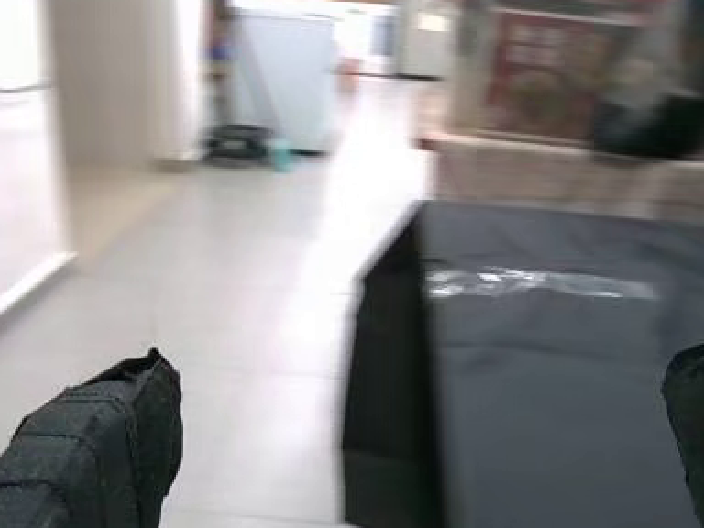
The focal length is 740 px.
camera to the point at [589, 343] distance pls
0.507 meters
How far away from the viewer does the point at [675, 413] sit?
0.101 meters
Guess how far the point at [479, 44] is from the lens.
1.170 meters
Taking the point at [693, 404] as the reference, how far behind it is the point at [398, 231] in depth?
0.747 meters
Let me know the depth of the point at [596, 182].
1.164 meters
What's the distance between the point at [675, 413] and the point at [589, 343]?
0.425 meters
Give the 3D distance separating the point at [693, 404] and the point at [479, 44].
1.142 meters
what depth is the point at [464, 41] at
1.176 meters
